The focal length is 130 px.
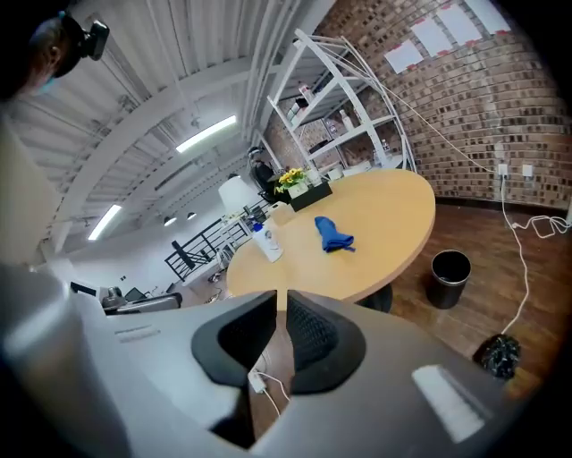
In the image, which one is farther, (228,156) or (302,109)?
(228,156)

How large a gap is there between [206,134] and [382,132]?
2.571 m

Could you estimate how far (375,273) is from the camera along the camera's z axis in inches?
8.10

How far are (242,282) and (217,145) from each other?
12.711ft

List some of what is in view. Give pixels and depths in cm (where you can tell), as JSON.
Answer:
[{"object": "black bin", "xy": [449, 276]}, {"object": "cloth", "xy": [333, 234], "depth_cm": 32.1}]

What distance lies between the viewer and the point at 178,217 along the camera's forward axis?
385.6cm

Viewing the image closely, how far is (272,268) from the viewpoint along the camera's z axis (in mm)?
415

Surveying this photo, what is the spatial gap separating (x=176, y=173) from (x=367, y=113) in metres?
4.131

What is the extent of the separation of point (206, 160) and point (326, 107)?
365.5 cm

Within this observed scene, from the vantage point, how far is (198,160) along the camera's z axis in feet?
10.462

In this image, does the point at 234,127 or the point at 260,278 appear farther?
the point at 234,127

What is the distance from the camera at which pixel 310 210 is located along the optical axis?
687 millimetres

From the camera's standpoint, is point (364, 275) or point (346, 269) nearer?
point (364, 275)

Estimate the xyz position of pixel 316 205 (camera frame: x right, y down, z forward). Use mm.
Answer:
(175, -102, 704)

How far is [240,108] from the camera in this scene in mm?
2307

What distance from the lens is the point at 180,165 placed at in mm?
2647

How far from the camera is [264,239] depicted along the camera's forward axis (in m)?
0.422

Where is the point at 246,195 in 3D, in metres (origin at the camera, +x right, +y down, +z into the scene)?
(-0.203, -0.156, 0.702)
